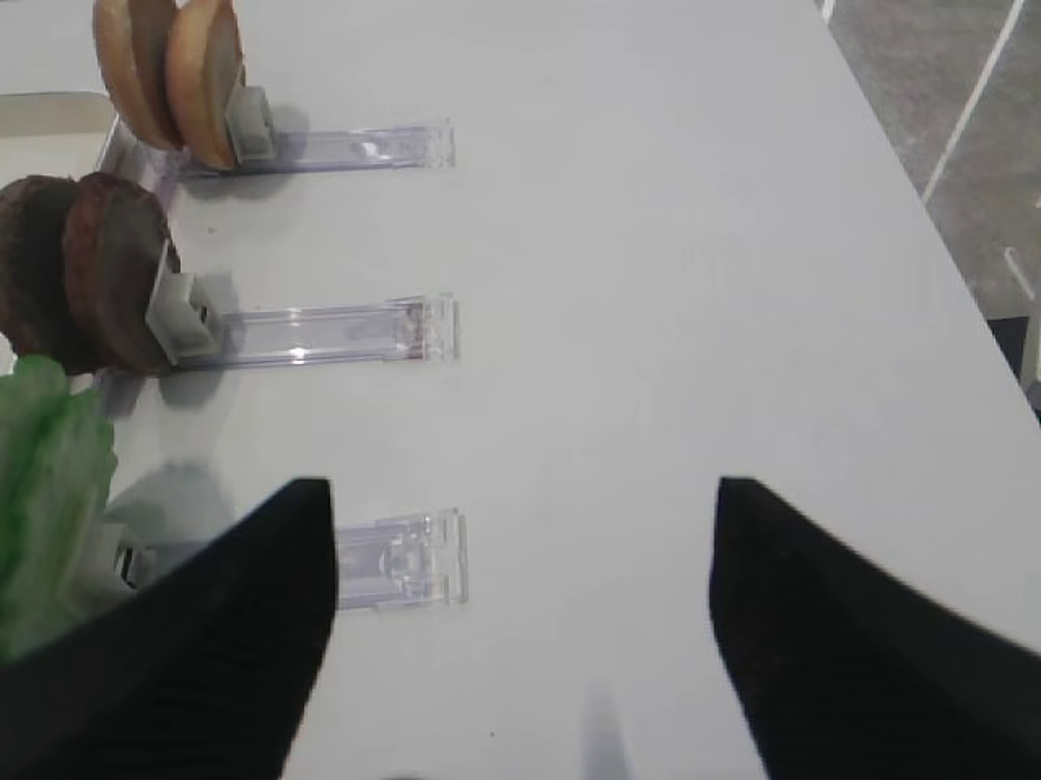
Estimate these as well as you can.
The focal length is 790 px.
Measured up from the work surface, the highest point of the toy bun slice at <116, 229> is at 94 millimetres.
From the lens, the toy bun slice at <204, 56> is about 414 millimetres away.
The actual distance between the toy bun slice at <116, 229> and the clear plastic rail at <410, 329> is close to 140 millimetres.
